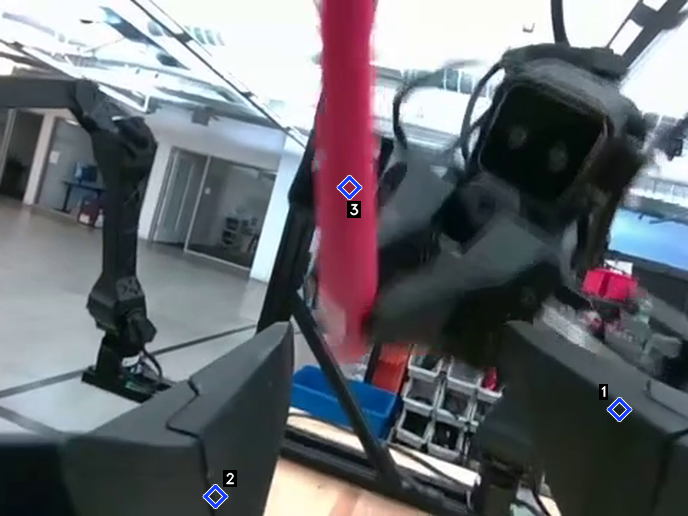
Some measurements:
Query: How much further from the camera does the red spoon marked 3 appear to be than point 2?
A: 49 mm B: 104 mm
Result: A: 49 mm
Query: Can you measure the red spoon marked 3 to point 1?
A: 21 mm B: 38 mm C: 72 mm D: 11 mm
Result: C: 72 mm
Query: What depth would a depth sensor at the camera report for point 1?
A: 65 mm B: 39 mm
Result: A: 65 mm
